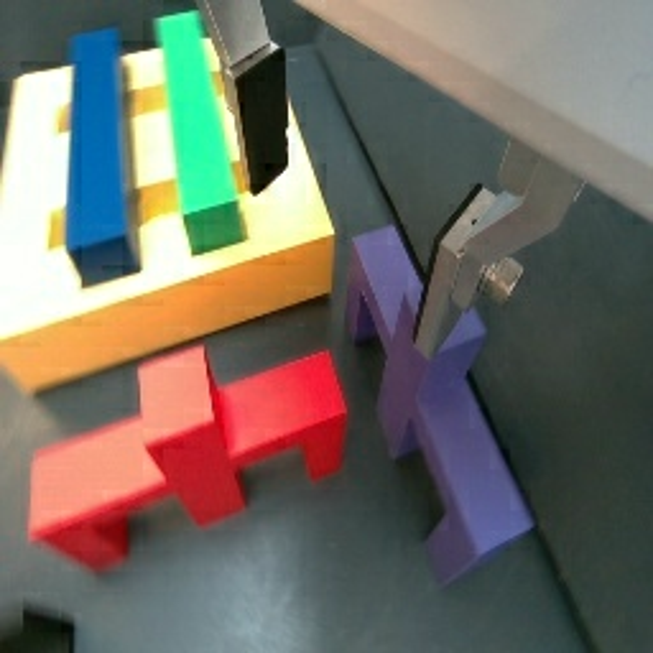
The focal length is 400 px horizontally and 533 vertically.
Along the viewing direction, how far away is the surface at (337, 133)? about 417 mm
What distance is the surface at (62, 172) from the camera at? about 306 mm
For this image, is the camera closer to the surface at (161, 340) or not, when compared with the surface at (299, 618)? no
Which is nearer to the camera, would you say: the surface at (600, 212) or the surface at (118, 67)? the surface at (600, 212)
